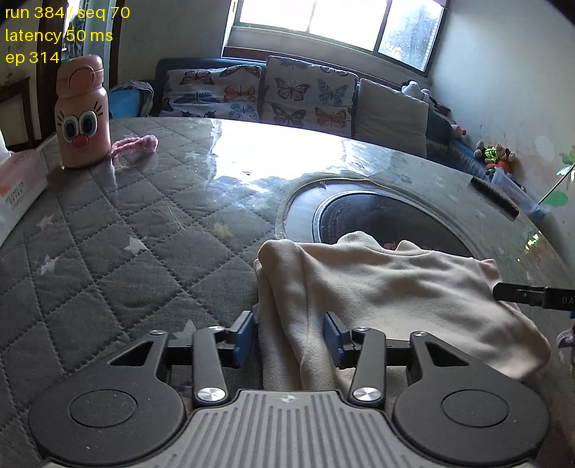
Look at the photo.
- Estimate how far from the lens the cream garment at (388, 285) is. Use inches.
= 7.4
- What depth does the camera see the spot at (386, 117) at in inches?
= 63.1
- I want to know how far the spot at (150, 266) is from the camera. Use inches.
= 7.2
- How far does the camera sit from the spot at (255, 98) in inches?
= 56.8
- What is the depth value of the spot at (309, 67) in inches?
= 54.4
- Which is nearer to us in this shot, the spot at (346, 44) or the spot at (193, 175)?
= spot at (193, 175)
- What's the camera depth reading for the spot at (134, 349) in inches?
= 2.9
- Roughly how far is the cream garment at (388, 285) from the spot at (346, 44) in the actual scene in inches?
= 108.0
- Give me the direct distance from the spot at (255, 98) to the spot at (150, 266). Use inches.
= 62.6
